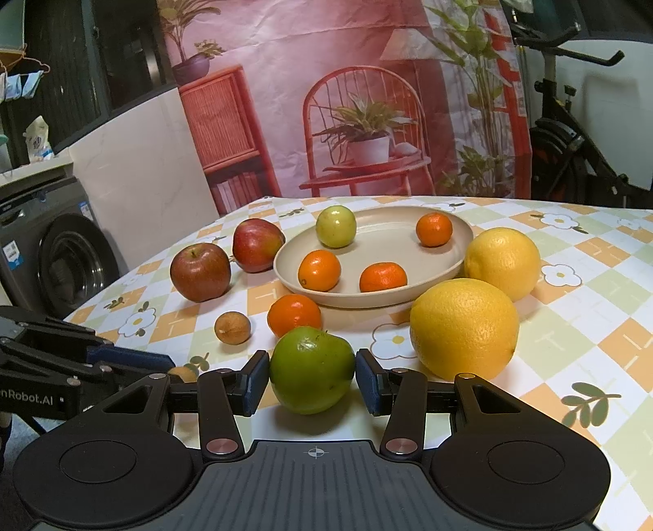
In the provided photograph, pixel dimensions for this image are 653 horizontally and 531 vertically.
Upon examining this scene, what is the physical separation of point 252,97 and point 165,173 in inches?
22.17

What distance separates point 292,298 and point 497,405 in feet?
0.545

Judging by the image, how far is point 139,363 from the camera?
171 mm

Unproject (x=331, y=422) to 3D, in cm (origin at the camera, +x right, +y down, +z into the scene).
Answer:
(1.1, 7.6, 15.7)

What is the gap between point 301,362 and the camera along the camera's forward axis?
131 mm

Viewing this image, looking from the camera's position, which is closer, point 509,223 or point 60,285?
point 509,223

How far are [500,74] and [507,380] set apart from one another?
1.231 metres

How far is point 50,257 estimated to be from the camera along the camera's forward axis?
0.827 m

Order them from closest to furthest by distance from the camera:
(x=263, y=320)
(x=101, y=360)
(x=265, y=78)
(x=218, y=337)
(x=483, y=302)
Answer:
(x=483, y=302) → (x=101, y=360) → (x=218, y=337) → (x=263, y=320) → (x=265, y=78)

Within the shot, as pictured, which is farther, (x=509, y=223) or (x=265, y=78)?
(x=265, y=78)

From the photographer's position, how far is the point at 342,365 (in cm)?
13.5

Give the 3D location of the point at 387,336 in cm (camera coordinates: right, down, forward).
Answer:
(5.3, 3.6, 20.8)

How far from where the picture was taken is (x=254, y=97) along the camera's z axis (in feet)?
2.574

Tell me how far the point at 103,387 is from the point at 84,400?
16mm

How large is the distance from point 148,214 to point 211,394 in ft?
4.448

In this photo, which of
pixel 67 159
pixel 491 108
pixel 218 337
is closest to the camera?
pixel 218 337

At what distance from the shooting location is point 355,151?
907 mm

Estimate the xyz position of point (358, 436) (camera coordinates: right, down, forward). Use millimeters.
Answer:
(24, 79, 145)

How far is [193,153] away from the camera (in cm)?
109.6

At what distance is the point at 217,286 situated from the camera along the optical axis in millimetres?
309

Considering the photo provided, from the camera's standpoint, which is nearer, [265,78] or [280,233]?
[280,233]

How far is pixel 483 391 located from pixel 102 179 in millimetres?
1495

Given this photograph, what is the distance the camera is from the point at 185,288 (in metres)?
0.300
